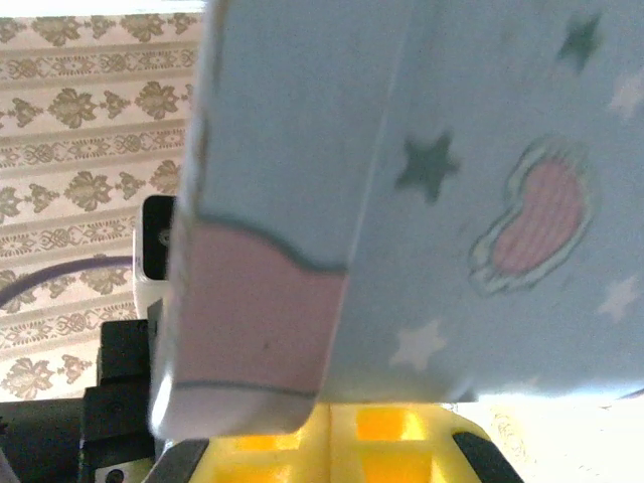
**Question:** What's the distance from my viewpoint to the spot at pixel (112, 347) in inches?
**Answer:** about 6.1 inches

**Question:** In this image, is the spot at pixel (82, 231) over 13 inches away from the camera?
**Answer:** yep

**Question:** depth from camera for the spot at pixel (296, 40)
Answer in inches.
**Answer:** about 1.6 inches

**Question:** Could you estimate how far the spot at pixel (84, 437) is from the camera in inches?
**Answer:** about 5.4 inches

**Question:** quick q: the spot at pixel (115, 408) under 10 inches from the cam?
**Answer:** yep

